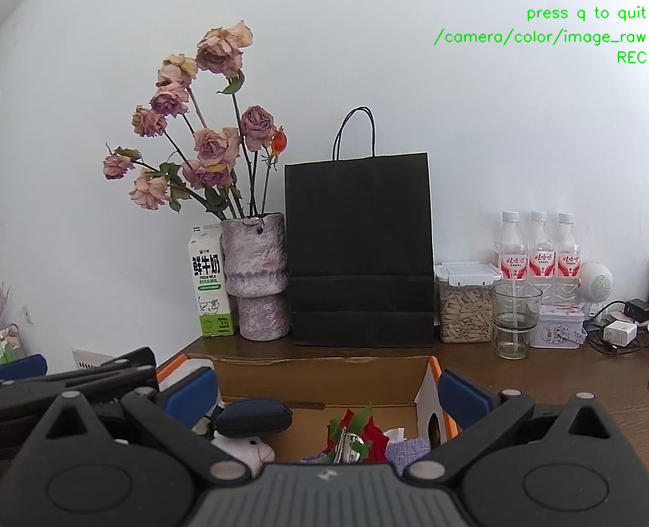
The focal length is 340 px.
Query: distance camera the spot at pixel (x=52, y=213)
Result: I'd estimate 36.6 in.
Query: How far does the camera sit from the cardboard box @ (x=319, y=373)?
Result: The depth is 15.9 in.
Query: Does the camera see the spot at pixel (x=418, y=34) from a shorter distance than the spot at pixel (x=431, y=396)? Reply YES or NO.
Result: NO
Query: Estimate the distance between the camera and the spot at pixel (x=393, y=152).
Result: That's 24.9 in.
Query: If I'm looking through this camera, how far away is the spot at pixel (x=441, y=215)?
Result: The spot at pixel (x=441, y=215) sits about 24.9 in away.
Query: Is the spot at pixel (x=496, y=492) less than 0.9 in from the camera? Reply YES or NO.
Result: NO
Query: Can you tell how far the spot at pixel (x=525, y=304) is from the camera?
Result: I'd say 19.1 in.
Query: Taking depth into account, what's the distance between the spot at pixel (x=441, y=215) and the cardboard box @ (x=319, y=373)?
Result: approx 15.7 in
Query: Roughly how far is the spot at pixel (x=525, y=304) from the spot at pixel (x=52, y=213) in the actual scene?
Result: 55.5 in or so.
